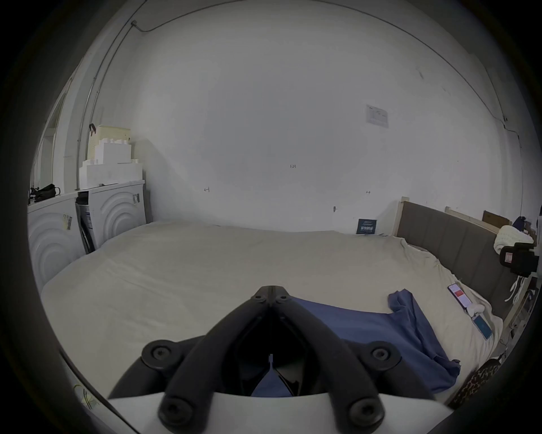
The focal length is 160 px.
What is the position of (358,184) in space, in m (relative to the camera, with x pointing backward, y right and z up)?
(-1.082, 0.658, 0.253)

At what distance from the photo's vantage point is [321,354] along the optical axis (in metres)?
0.04

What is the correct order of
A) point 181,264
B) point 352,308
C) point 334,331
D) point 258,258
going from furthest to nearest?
point 258,258 > point 181,264 > point 352,308 > point 334,331

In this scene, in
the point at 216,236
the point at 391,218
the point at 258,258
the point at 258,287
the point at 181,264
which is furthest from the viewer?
the point at 391,218

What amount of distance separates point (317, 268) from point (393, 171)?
1.06m

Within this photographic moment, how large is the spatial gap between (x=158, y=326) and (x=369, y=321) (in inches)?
23.33

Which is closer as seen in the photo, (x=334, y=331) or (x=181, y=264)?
(x=334, y=331)

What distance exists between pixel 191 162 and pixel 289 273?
1.08m

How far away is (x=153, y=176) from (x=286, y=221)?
1.24 meters

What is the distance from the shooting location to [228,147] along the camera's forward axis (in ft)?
3.52

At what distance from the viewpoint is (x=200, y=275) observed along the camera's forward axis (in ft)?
1.77

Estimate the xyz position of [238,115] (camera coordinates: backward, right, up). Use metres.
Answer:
(-1.010, -0.240, 0.751)

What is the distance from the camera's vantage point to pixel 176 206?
121.1cm

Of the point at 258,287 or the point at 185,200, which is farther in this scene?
the point at 185,200

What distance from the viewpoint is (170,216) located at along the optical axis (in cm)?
123.6

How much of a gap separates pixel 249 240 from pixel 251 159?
0.57 metres

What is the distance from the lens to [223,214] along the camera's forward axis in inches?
47.16

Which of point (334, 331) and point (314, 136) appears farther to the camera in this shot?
point (314, 136)

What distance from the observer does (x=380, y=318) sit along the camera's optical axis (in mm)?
342

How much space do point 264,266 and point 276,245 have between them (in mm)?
233

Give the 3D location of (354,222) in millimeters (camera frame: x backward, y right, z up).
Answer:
(-1153, 648, -37)

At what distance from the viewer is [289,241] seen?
947 millimetres

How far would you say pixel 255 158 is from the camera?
3.565 ft
